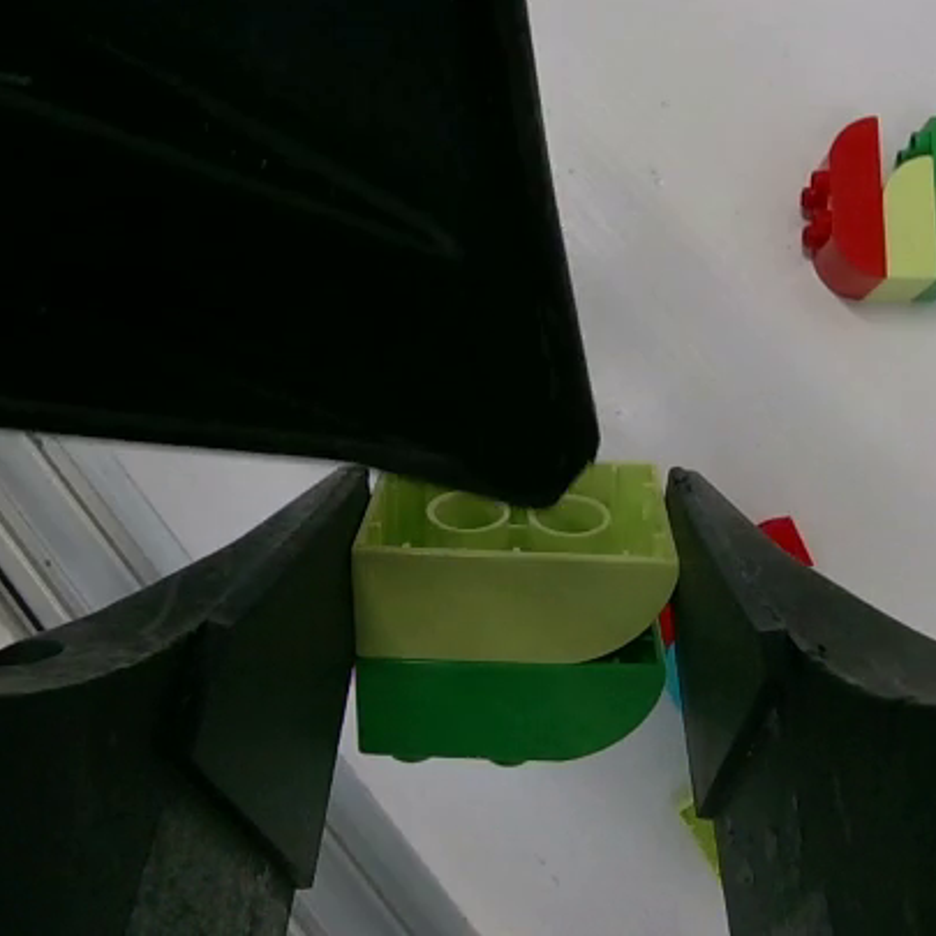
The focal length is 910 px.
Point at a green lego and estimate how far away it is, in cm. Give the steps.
Location: (509, 715)
Edges: (359, 719), (662, 690)
Size in the image = sqrt((662 - 359)**2 + (719 - 690)**2) = 304 px
Real size ~ 4.7 cm
Depth = focal length * real size / size in the image = 910 * 4.7 / 304 = 14.1 cm
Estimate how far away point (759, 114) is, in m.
0.373
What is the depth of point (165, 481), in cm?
35.4
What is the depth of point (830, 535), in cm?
34.0
